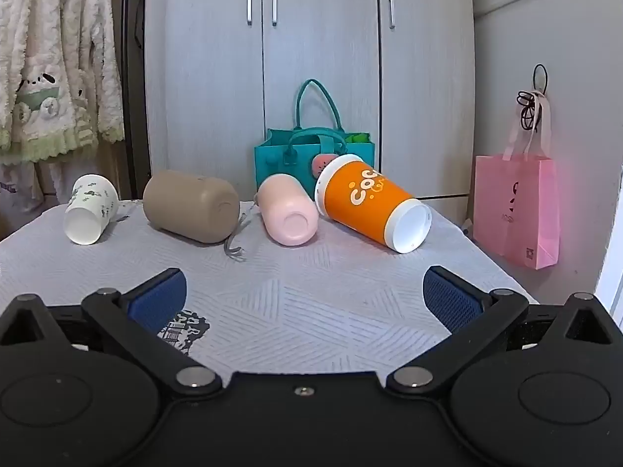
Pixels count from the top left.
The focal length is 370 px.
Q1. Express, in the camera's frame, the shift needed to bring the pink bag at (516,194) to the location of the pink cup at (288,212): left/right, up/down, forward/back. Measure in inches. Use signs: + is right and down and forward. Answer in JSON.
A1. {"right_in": -22.0, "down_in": 0.4, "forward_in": -17.2}

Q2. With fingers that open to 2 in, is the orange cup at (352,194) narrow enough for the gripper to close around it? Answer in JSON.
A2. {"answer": false}

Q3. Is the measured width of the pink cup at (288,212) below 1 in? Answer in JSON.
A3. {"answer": false}

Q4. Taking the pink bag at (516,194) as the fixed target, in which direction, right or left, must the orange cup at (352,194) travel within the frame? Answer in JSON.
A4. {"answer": "right"}

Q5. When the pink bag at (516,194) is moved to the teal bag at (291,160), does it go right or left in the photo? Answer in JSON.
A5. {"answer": "left"}

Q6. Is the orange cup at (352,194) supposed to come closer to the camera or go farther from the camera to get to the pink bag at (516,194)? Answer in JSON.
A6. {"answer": "farther"}

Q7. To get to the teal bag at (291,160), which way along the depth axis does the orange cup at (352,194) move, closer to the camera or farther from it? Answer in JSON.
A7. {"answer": "farther"}

